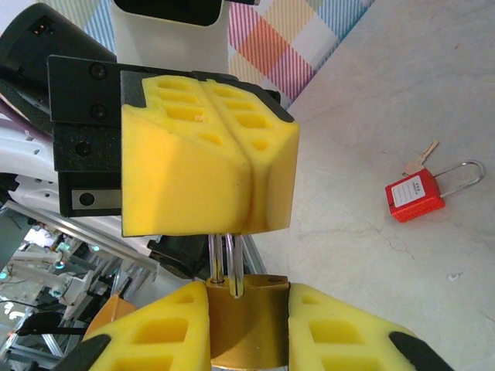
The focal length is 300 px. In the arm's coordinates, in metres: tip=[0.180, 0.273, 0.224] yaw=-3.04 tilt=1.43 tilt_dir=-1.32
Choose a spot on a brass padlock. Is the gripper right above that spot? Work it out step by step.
Brass padlock: at (247, 328)
Where the gripper would land: (248, 301)
Offset right in the image ≈ 0.002 m
Offset up in the image ≈ -0.010 m
Image right, in the arm's axes = (cos(yaw), sin(yaw)) = (cos(-3.04), sin(-3.04)) = (-0.995, -0.101)
Image up, in the arm's axes = (-sin(yaw), cos(yaw)) = (0.101, -0.995)
Move = offset right × image right + offset up × image up = 0.002 × (-0.995, -0.101) + (-0.010) × (0.101, -0.995) = (-0.003, 0.010) m
New position = tip + move = (0.180, 0.273) + (-0.003, 0.010) = (0.177, 0.283) m
Length of the move = √((-0.003)² + 0.010²) = 0.010 m
Lined up (within 0.02 m)? 0.010 < 0.02, so yes
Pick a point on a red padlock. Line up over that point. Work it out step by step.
Red padlock: at (415, 194)
Where the gripper would land: (248, 301)
Offset right in the image ≈ 0.037 m
Offset up in the image ≈ 0.177 m
Image right, in the arm's axes = (cos(yaw), sin(yaw)) = (cos(-3.04), sin(-3.04)) = (-0.995, -0.101)
Image up, in the arm's axes = (-sin(yaw), cos(yaw)) = (0.101, -0.995)
Move = offset right × image right + offset up × image up = 0.037 × (-0.995, -0.101) + 0.177 × (0.101, -0.995) = (-0.019, -0.180) m
New position = tip + move = (0.180, 0.273) + (-0.019, -0.180) = (0.161, 0.093) m
Length of the move = √((-0.019)² + (-0.180)²) = 0.181 m
Lined up to begin with (within 0.02 m)? 0.181 ≥ 0.02, so no
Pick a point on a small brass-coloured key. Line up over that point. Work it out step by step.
Small brass-coloured key: at (419, 158)
Where the gripper would land: (248, 301)
Offset right in the image ≈ 0.060 m
Offset up in the image ≈ 0.235 m
Image right, in the arm's axes = (cos(yaw), sin(yaw)) = (cos(-3.04), sin(-3.04)) = (-0.995, -0.101)
Image up, in the arm's axes = (-sin(yaw), cos(yaw)) = (0.101, -0.995)
Move = offset right × image right + offset up × image up = 0.060 × (-0.995, -0.101) + 0.235 × (0.101, -0.995) = (-0.036, -0.240) m
New position = tip + move = (0.180, 0.273) + (-0.036, -0.240) = (0.144, 0.033) m
Length of the move = √((-0.036)² + (-0.240)²) = 0.243 m
Lined up to begin with (within 0.02 m)? 0.243 ≥ 0.02, so no
